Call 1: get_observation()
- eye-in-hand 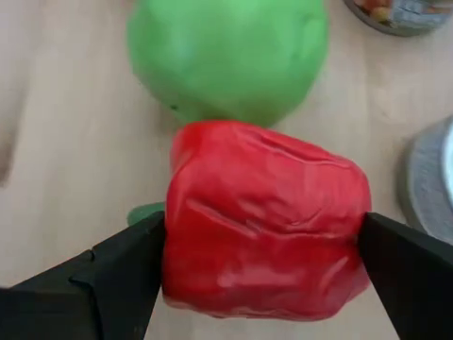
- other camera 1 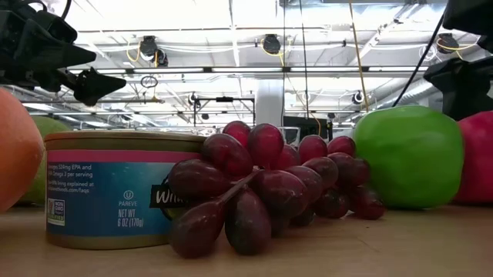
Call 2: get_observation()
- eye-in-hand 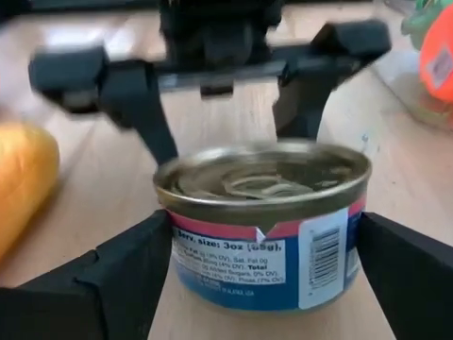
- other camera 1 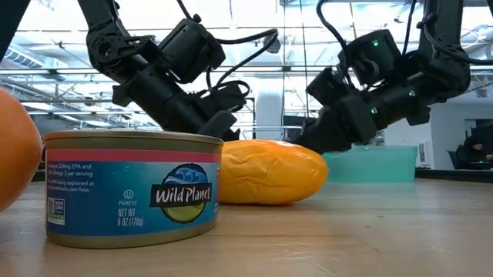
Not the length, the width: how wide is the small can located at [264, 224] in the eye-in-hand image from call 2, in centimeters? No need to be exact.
Around 6 centimetres
